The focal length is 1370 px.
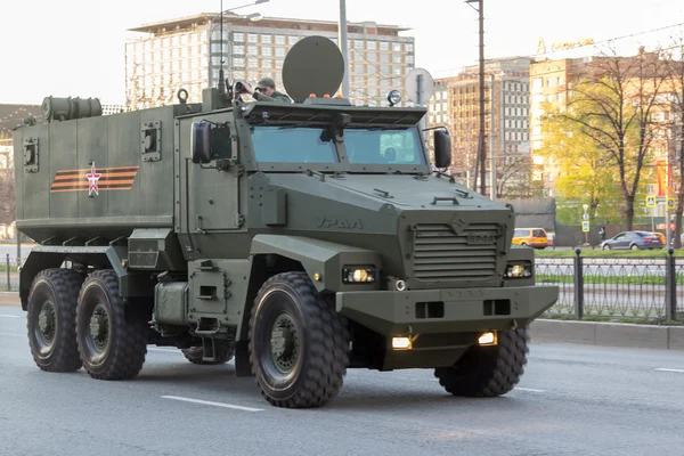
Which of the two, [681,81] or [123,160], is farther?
[681,81]

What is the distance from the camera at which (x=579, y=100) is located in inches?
2975

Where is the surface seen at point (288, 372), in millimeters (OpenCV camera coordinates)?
(-451, 1228, 11688)

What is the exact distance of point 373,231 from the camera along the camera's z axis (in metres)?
11.5

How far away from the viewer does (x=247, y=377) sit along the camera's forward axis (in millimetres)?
14922

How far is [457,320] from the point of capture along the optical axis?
1141 centimetres

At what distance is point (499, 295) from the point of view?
38.1 feet

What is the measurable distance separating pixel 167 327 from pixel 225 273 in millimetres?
1548

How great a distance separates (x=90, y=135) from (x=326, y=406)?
5504mm

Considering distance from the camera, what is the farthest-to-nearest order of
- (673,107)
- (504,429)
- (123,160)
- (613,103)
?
(613,103), (673,107), (123,160), (504,429)

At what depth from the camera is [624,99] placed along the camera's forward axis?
73250 millimetres

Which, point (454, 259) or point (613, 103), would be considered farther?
point (613, 103)

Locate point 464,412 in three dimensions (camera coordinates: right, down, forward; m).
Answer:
(1.02, 1.53, 11.42)

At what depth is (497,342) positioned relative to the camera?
1220 cm

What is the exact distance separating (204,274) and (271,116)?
1.72 meters

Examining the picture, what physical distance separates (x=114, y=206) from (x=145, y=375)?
1931mm

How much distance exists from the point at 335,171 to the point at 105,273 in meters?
3.47

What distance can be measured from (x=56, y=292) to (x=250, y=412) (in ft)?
16.4

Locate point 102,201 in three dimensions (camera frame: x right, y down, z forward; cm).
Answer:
(-270, -30, 1545)

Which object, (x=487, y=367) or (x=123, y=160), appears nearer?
(x=487, y=367)

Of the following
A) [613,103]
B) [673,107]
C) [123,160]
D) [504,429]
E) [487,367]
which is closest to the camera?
[504,429]

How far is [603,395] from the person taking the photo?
1254cm

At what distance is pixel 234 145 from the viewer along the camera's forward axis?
42.2 ft
